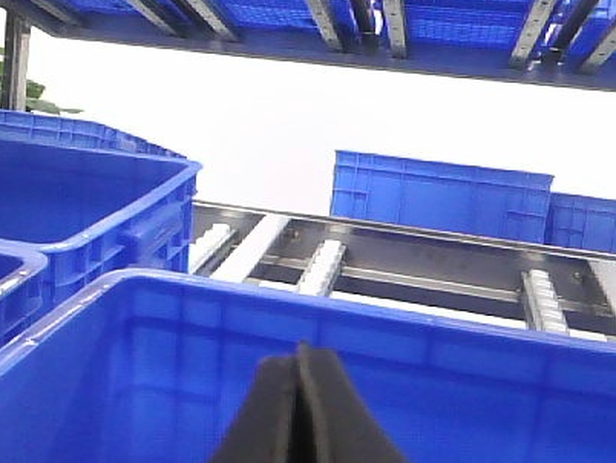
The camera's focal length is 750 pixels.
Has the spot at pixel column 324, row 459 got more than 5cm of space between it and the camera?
yes

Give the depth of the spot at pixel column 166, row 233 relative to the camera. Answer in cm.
70.9cm.

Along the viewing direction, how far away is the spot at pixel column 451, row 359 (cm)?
46.9cm or so.

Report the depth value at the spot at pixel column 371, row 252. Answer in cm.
That's 116.2cm.

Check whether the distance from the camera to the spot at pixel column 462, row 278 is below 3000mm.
yes

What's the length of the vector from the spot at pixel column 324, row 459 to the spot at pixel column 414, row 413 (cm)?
Estimated: 41.5cm.

